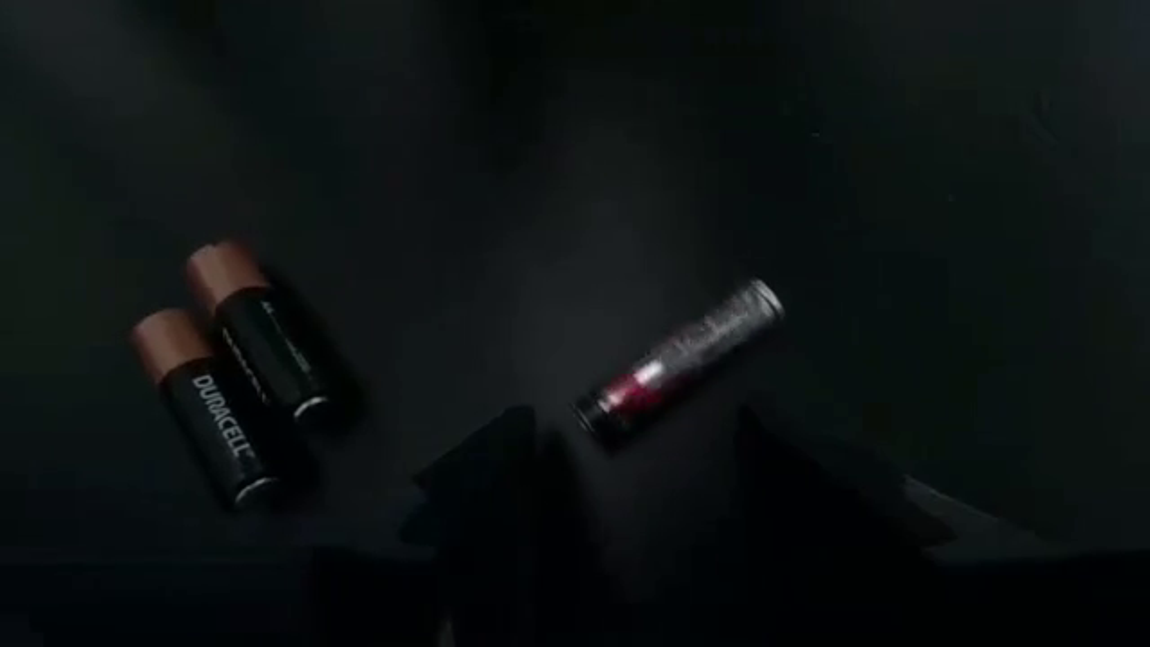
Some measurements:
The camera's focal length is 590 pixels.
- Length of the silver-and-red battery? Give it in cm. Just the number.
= 4.4
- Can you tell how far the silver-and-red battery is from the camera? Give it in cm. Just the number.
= 10.8
